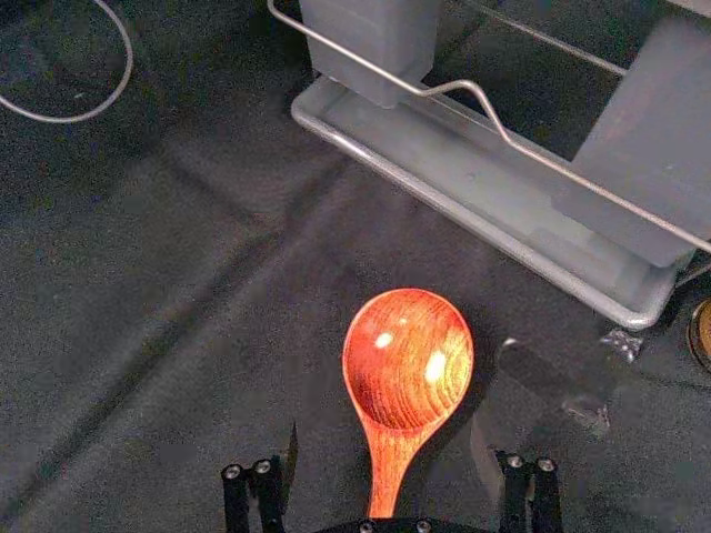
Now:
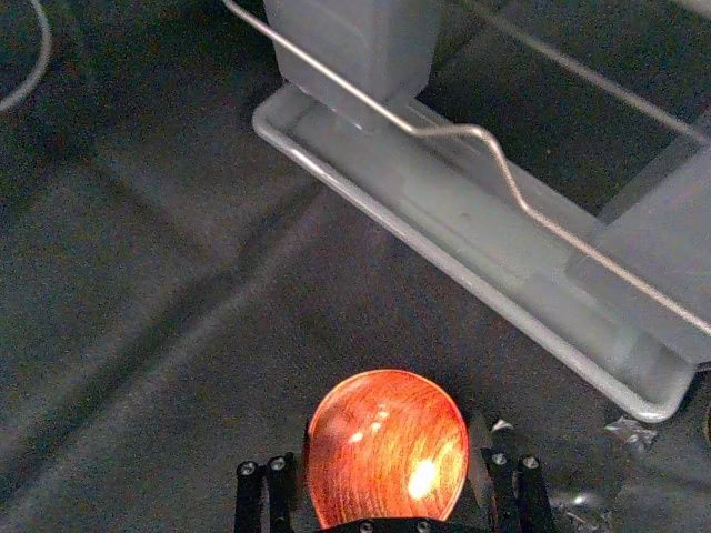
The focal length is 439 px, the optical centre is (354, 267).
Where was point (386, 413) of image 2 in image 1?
[406, 328]
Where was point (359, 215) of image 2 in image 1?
[382, 181]
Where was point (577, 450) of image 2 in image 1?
[576, 359]
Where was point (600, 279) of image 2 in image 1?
[579, 203]
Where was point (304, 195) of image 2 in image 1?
[336, 169]
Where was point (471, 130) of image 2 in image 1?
[462, 82]
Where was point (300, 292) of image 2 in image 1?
[336, 245]
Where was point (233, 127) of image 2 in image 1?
[276, 117]
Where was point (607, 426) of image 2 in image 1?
[601, 339]
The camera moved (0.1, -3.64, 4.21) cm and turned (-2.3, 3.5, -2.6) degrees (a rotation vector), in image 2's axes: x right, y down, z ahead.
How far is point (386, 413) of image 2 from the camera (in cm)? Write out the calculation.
Match in image 1: (406, 328)
Lens distortion: small
Without the rotation = (406, 328) rotated by (2.3, -3.5, 2.6) degrees = (376, 312)
Disparity in y = 312 - 413 = -101 px
Pixels from centre = 312 - 267 = 45 px
Depth = (focal length · move down - pixels from centre · move ahead) / disparity = (439 · (-3.64) - 45 · 4.21) / (-101) = (-1597.96 - 189.45) / (-101) = -1787.41 / (-101) = 17.7 cm
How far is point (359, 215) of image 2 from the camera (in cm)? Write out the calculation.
Match in image 1: (382, 181)
Lens distortion: small
Without the rotation = (382, 181) rotated by (2.3, -3.5, 2.6) degrees = (360, 164)
Disparity in y = 164 - 215 = -51 px
Pixels from centre = 164 - 267 = -103 px
Depth = (focal length · move down - pixels from centre · move ahead) / disparity = (439 · (-3.64) - (-103) · 4.21) / (-51) = (-1597.96 - (-433.63)) / (-51) = -1164.33 / (-51) = 22.8 cm
